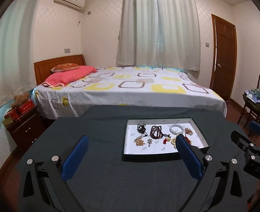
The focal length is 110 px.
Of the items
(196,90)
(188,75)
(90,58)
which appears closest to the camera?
(196,90)

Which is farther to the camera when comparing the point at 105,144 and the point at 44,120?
the point at 44,120

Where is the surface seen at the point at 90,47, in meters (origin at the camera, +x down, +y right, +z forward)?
(-1.253, -0.856, 1.940)

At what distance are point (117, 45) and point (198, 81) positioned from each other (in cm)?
183.1

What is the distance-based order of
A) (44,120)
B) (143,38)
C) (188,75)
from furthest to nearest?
(188,75) > (143,38) > (44,120)

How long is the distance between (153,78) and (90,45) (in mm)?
1725

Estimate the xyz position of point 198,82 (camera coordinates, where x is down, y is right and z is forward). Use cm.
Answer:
(-49.5, 143.4, 186.6)

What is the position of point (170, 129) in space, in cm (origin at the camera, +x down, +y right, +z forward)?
(10.4, 18.0, 44.1)

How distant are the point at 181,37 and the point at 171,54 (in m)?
0.41

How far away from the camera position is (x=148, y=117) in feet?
1.88

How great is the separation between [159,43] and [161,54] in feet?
0.72

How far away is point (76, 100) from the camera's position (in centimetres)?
80.4

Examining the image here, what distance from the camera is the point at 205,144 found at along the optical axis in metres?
0.32

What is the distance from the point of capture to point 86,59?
6.817 ft

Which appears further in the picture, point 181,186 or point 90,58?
point 90,58

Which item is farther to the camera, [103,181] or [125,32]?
[125,32]

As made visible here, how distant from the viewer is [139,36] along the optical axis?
163.4 cm

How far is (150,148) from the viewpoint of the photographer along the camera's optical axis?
0.37 m

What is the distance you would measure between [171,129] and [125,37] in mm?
1899

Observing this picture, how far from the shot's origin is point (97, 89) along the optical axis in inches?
31.42

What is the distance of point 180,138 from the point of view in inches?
3.83

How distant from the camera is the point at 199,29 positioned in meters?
1.32

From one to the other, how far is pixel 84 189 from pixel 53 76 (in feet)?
4.61
